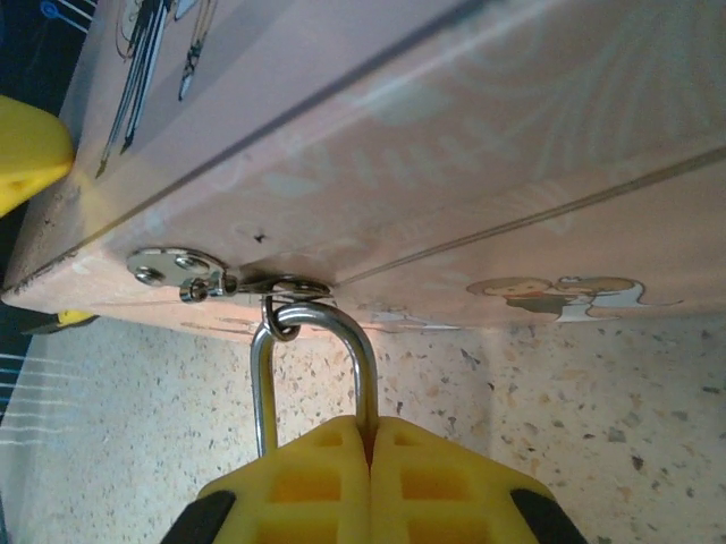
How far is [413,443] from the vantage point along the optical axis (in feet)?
0.257

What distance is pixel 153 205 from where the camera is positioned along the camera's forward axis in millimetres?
57

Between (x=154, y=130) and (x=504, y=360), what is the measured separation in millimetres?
89

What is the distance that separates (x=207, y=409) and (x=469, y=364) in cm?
13.5

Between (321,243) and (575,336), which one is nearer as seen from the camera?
(321,243)

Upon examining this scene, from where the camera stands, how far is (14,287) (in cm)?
12.4

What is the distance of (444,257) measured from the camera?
0.062 metres

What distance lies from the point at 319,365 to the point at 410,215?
0.372ft

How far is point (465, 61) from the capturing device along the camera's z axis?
0.095 feet

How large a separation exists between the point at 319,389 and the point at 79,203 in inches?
3.60

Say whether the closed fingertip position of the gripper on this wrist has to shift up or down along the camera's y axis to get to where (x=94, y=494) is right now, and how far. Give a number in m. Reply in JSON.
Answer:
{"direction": "down", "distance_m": 0.096}

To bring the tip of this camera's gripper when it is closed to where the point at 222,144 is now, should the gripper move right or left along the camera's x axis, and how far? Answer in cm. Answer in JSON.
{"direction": "left", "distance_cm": 1.6}

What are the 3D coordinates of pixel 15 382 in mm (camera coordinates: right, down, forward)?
(-450, 137, 566)

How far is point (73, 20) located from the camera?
56.3 cm

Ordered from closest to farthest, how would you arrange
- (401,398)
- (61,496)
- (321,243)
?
(321,243) < (401,398) < (61,496)

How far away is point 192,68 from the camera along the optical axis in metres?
0.062

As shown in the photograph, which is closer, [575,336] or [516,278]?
[516,278]

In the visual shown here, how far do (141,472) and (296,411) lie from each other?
0.129 m

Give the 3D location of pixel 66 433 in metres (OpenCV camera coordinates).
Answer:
(-0.227, 0.120, 0.334)

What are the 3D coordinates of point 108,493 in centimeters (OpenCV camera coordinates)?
(-14.6, 12.4, 25.0)

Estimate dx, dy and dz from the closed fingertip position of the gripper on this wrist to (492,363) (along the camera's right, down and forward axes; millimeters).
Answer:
(30, -13, 17)

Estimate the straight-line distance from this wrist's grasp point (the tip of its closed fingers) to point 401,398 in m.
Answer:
0.035

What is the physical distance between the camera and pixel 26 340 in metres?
0.567

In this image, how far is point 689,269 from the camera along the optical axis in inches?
2.38

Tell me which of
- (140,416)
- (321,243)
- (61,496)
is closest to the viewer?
(321,243)

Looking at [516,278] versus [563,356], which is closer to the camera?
[516,278]

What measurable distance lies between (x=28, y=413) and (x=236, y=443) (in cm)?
39.0
